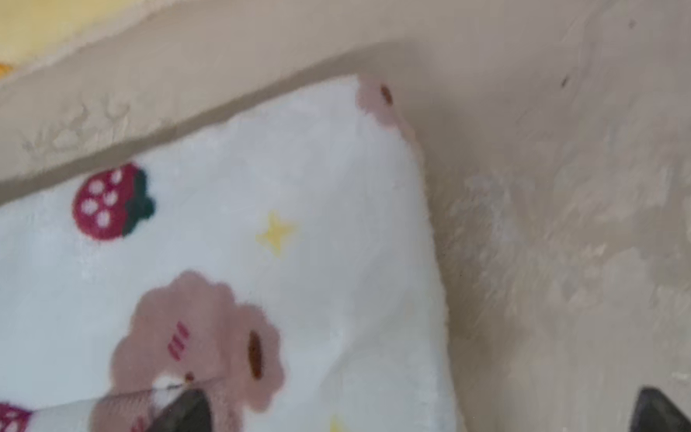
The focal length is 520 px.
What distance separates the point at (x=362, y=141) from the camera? Around 0.188 m.
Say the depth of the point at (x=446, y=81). Around 0.216 m.
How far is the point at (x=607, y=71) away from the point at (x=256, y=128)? Around 0.142 m.
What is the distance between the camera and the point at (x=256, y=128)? Around 0.202 m.
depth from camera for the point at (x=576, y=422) Around 0.191 m.
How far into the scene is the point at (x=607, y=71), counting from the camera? Around 0.197 m.
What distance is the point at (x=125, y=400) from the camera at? Around 0.214 m.
